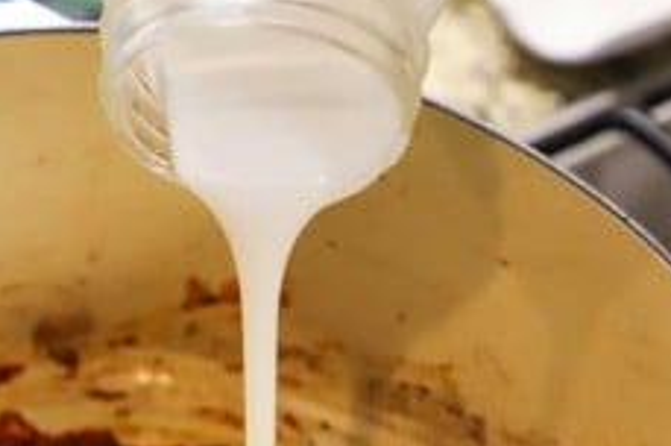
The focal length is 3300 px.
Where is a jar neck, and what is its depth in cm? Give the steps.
Position in the image: (238, 7)
Edges: (104, 45), (408, 7)
Size in pixels = √((408 - 104)² + (45 - 7)²) = 306 px
True size ≈ 7.0 cm
Depth = focal length × true size / size in pixels = 3300 × 7.0 / 306 = 75.5 cm
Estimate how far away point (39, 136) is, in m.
0.95
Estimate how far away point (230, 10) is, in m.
0.75
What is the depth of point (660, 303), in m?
0.86
